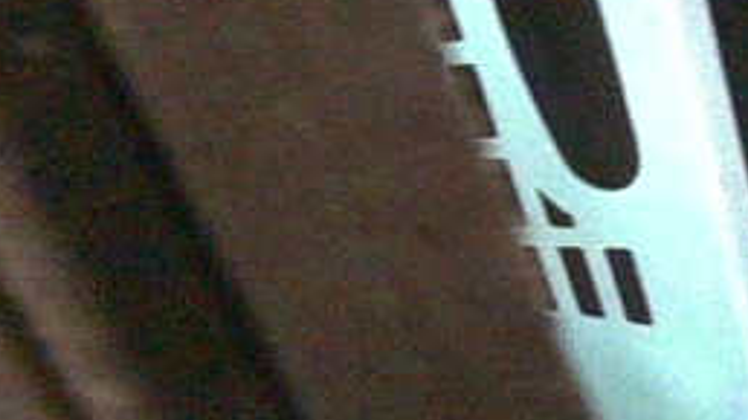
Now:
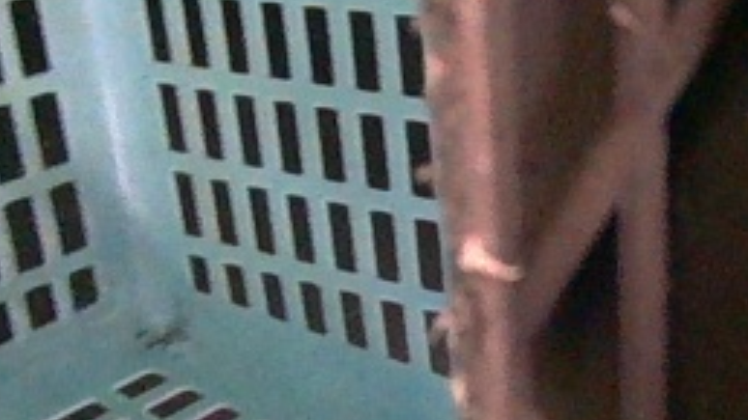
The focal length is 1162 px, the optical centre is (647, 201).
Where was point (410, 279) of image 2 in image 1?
out of view
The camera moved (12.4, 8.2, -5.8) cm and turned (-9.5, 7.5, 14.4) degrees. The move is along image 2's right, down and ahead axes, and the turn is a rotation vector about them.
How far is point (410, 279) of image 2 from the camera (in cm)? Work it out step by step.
Same point in image 1: out of view, so can't triangulate
Depth by eye ≈ 32.2 cm
